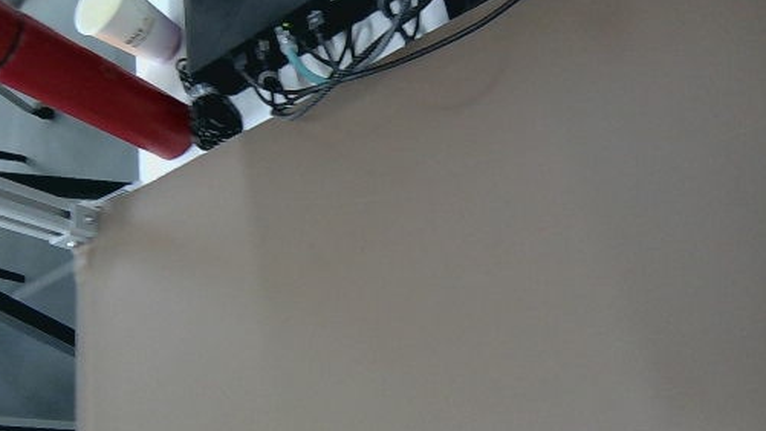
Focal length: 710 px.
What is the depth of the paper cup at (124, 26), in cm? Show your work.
True size ≈ 6.1 cm
Edges: (110, 43), (147, 2)
Size in pixels = √((147 - 110)² + (43 - 2)²) = 55 px
Depth = focal length × true size / size in pixels = 710 × 6.1 / 55 = 78.7 cm
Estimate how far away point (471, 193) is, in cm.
49.2
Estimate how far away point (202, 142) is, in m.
0.726
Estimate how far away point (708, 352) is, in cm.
38.4
